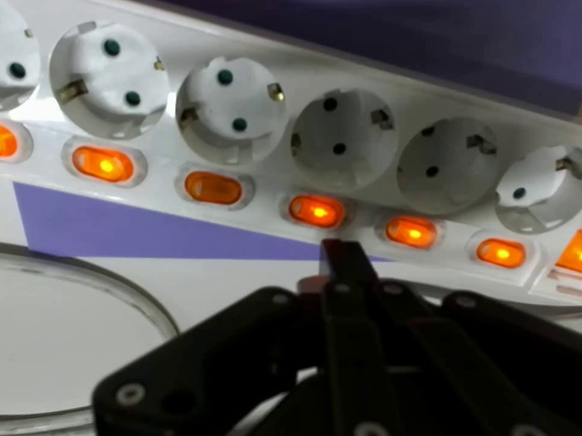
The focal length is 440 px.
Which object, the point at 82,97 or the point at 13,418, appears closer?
the point at 82,97

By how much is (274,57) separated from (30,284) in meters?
0.171

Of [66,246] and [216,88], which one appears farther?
[66,246]

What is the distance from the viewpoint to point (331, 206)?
17.9cm

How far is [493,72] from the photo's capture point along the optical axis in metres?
0.199

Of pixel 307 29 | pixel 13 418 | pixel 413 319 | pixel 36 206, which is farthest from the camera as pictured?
pixel 13 418

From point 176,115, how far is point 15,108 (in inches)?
2.17

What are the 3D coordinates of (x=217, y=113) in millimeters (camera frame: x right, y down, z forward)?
(-29, -41, 172)

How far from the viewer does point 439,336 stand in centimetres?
10.0

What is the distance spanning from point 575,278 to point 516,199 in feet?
0.149

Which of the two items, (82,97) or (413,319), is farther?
(82,97)

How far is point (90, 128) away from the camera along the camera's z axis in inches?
6.16

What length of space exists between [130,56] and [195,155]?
0.043 meters

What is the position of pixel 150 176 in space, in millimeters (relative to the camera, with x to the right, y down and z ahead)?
(-54, -16, 167)

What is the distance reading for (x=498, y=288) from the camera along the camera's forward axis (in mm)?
251

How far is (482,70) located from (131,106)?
5.83 inches

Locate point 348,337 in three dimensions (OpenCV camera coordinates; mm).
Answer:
(12, 26, 98)

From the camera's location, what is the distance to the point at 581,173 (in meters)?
0.188

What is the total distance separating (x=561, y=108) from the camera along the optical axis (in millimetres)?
211

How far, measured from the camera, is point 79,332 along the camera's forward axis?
0.239 metres

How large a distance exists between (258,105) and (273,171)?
0.088 ft

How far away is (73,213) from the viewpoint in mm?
209

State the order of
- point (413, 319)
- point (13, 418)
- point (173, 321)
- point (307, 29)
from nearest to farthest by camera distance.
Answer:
point (413, 319), point (307, 29), point (173, 321), point (13, 418)
